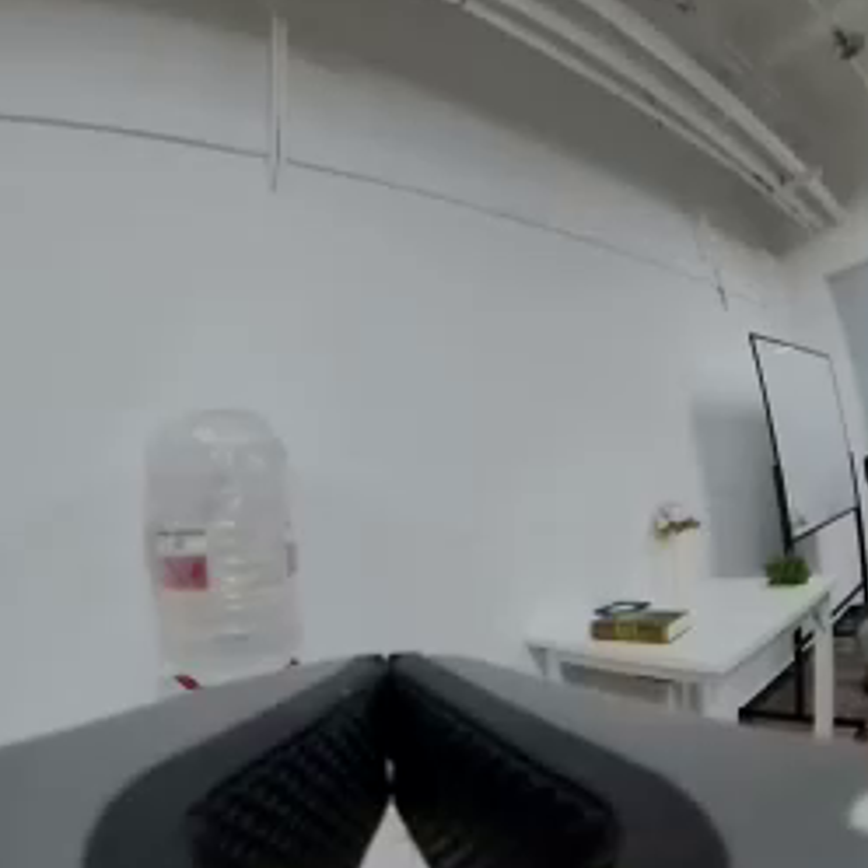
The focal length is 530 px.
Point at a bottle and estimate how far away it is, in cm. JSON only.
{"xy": [215, 474], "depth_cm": 84.8}
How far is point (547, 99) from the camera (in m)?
2.119
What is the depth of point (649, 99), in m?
1.897
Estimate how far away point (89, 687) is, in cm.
88.1
